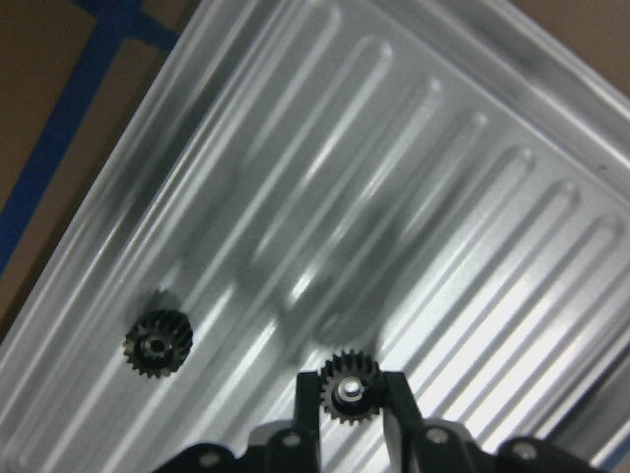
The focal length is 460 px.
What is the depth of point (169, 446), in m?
0.177
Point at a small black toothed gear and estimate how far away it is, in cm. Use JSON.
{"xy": [158, 342], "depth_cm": 15.9}
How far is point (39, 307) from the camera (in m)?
0.166
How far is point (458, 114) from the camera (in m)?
0.153
